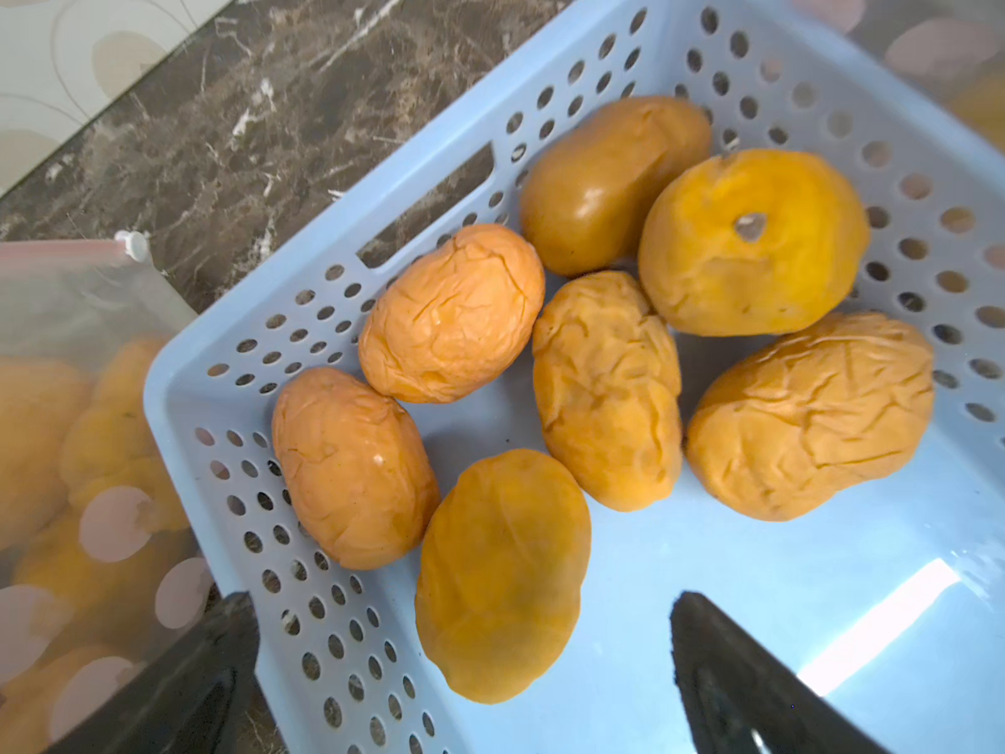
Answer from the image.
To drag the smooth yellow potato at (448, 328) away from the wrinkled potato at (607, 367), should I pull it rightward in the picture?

no

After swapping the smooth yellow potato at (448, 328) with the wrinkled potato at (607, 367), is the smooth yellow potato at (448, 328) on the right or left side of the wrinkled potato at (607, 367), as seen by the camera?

right

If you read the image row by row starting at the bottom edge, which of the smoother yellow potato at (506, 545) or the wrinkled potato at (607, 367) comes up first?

the smoother yellow potato

